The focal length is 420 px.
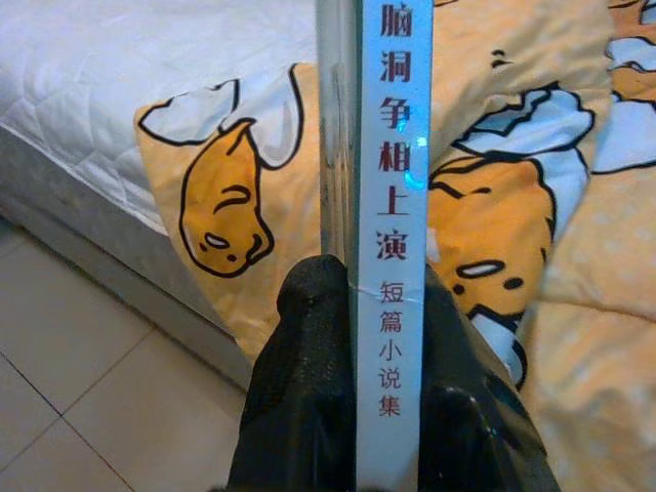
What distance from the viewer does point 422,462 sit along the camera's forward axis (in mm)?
61

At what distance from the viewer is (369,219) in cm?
6.1

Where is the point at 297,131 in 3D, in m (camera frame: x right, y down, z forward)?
(-0.031, -0.109, 0.390)

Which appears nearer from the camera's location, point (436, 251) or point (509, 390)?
point (509, 390)

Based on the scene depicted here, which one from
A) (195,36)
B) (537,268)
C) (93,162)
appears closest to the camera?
(537,268)

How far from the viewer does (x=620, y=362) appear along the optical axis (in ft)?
0.833

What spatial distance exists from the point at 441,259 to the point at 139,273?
0.529 m

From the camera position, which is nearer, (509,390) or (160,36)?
(509,390)

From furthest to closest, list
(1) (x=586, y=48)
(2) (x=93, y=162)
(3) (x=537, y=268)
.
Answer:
(2) (x=93, y=162) > (1) (x=586, y=48) > (3) (x=537, y=268)

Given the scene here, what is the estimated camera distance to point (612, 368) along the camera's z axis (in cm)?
25.3

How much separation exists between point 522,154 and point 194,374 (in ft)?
2.486

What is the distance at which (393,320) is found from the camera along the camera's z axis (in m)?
0.060

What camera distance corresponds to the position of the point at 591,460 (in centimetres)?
25.0

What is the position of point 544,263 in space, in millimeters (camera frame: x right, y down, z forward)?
(141, 11, 273)

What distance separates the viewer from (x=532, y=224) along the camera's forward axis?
0.282m

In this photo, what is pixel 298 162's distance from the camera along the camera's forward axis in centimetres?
36.6

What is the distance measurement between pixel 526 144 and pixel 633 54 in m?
0.229

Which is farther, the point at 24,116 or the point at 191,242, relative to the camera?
the point at 24,116

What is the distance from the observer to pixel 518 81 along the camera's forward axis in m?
0.345

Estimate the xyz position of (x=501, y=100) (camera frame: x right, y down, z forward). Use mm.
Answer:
(140, -120, 339)

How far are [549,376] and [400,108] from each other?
25.5 cm

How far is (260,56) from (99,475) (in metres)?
0.772

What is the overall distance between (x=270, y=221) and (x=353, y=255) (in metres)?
0.305
